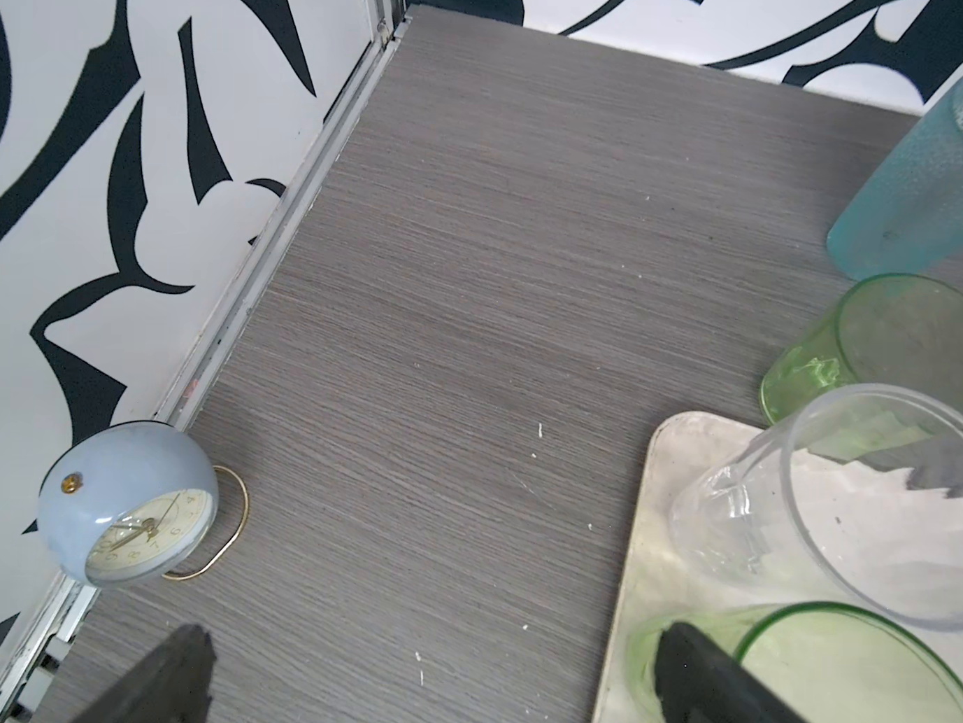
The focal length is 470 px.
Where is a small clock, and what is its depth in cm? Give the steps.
Position in the image: (126, 513)
Opposite edges: (66, 453), (188, 554)
Span in the image = sqrt((188 - 66)^2 + (554 - 453)^2) = 158 px
Physical span ≈ 8.7 cm
Distance from the camera = focal length * physical span / span in the image = 470 * 8.7 / 158 = 25.9 cm
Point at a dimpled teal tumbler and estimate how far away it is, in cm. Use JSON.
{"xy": [952, 183], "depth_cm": 27.2}
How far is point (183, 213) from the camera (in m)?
0.366
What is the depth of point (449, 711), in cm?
28.0
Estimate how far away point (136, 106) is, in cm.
30.4
